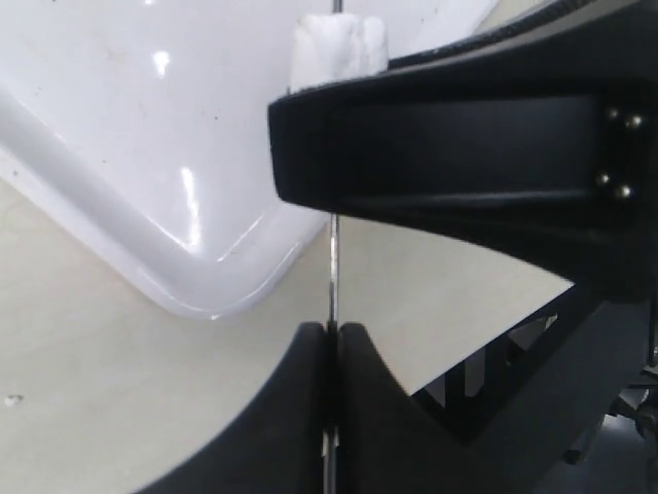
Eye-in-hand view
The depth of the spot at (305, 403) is 3 inches.
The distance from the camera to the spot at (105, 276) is 7 inches.
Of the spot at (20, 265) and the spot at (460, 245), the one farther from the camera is the spot at (460, 245).
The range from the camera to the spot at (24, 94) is 6 inches.
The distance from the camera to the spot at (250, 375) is 8 inches.
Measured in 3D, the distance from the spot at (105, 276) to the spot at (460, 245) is 8 inches.
